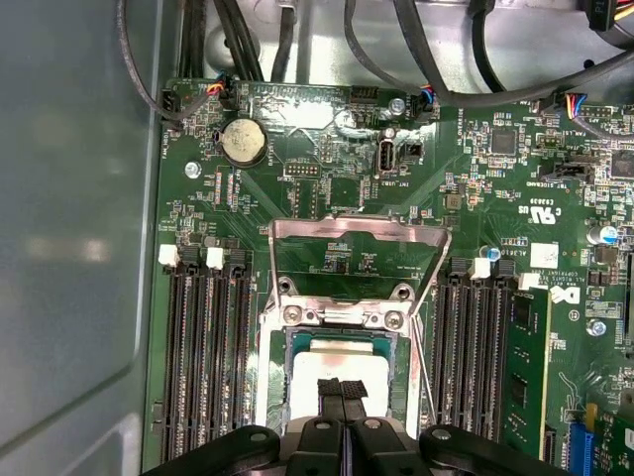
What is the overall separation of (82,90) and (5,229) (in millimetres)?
55

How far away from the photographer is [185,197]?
18.6cm

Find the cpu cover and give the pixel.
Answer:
(362, 229)

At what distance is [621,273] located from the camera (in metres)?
0.185

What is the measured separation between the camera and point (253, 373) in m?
0.183

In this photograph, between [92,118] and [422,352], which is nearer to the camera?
[92,118]

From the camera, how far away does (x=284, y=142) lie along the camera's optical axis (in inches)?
7.31

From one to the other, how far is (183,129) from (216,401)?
5.09 inches

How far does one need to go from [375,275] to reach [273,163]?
72mm

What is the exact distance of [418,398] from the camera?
183 mm

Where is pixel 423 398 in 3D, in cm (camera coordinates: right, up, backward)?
(5.0, -7.3, -18.3)

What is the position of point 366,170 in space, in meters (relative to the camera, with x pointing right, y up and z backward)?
(0.023, 0.035, -0.186)

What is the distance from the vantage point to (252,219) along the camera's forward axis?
7.29 inches

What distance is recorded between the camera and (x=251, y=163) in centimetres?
18.2

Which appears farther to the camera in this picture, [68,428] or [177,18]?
[177,18]

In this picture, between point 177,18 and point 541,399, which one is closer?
point 541,399

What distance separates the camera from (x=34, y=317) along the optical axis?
0.112 meters

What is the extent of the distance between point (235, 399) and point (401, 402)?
0.256 feet
